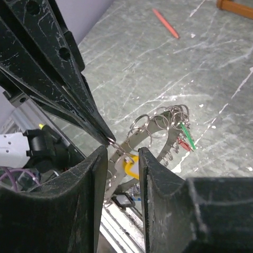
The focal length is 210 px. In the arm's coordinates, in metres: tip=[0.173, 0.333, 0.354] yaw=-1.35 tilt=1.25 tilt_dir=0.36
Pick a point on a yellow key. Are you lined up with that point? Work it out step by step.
Yellow key: at (130, 166)
Spot straight below the gripper: (187, 181)
Gap right in the picture: about -0.014 m
Gap up in the picture: about -0.007 m, ignoring height (the point only appears above the landing spot because of the viewpoint)
Picture right, in the arm's axes = (cos(yaw), sin(yaw)) = (cos(-1.35), sin(-1.35)) = (0.219, -0.976)
Picture up, in the arm's axes = (-sin(yaw), cos(yaw)) = (0.976, 0.219)
Move = gap right * picture right + gap up * picture up = -0.014 * (0.219, -0.976) + (-0.007) * (0.976, 0.219) = (-0.010, 0.012) m
Target = tip + move = (0.173, 0.333) + (-0.010, 0.012) = (0.163, 0.345) m
Length of the move = sqrt((-0.010)^2 + 0.012^2) = 0.016 m
Lined up (within 0.02 m)? 0.016 < 0.02, so yes
